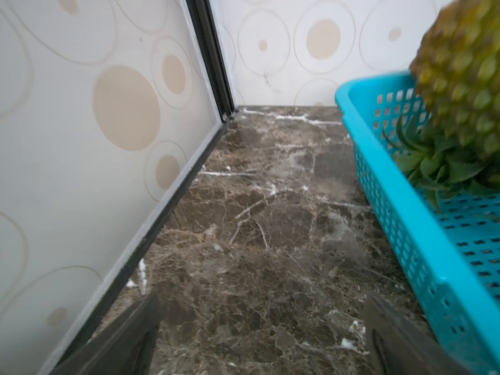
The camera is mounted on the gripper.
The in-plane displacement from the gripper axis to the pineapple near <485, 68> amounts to 14.7 centimeters to the right and 9.1 centimeters up.
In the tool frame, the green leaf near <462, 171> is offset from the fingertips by 17.8 centimeters to the right, 1.8 centimeters up and 10.6 centimeters forward.
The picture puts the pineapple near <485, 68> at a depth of 13.6 centimeters.
